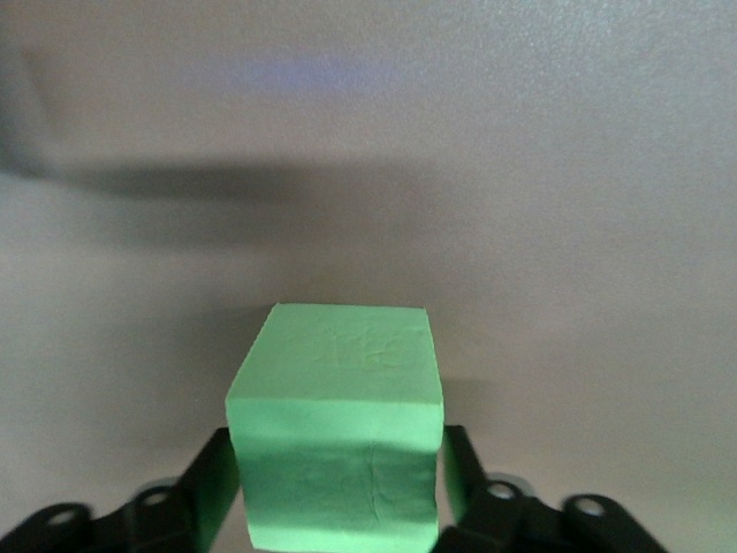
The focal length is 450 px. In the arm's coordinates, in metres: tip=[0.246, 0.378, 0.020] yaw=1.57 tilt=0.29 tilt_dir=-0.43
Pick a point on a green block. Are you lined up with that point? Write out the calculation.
Green block: at (333, 454)
Going straight down, the gripper lands at: (342, 440)
Error right in the picture ≈ 0.004 m
Error up in the picture ≈ 0.023 m, after correcting for the viewing angle (in raw pixels, the point is below the landing spot)
Picture right, in the arm's axes = (cos(yaw), sin(yaw)) = (cos(1.57), sin(1.57)) = (0.001, 1.000)
Picture up, in the arm's axes = (-sin(yaw), cos(yaw)) = (-1.000, 0.001)
Move = error right × picture right + error up × picture up = 0.004 × (0.001, 1.000) + 0.023 × (-1.000, 0.001) = (-0.023, 0.004) m
Target = tip + move = (0.246, 0.378) + (-0.023, 0.004) = (0.223, 0.382) m
Length of the move = √((-0.023)² + 0.004²) = 0.023 m
Lined up (within 0.02 m)? 0.023 ≥ 0.02, so no
